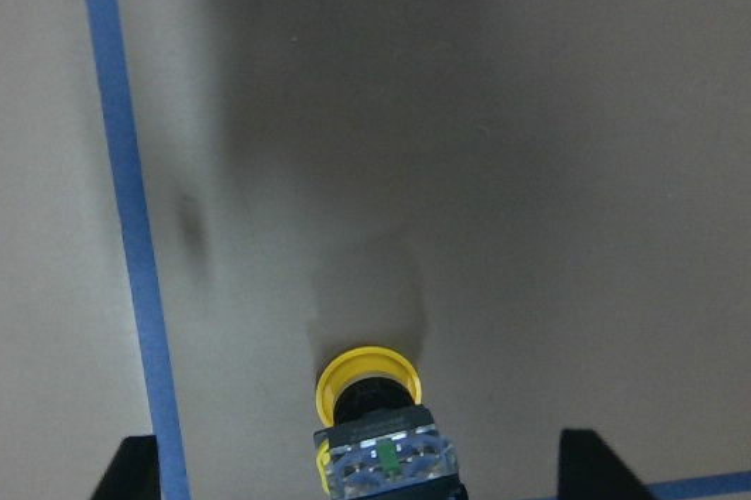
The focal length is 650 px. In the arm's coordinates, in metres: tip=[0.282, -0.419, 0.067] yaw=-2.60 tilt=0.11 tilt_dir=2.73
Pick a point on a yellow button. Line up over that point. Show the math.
Yellow button: pixel (383, 449)
Spot straight below the gripper: (325, 326)
Error right in the image: about 0.011 m
Error up in the image: about -0.013 m
Image right, in the arm's axes = (cos(yaw), sin(yaw)) = (cos(-2.60), sin(-2.60)) = (-0.857, -0.516)
Image up, in the arm's axes = (-sin(yaw), cos(yaw)) = (0.516, -0.857)
Move = error right * image right + error up * image up = 0.011 * (-0.857, -0.516) + (-0.013) * (0.516, -0.857) = (-0.016, 0.005) m
Target = tip + move = (0.282, -0.419) + (-0.016, 0.005) = (0.266, -0.414) m
Distance to move = sqrt((-0.016)^2 + 0.005^2) = 0.017 m
Lined up before moving (within 0.02 m)? 0.017 < 0.02, so yes
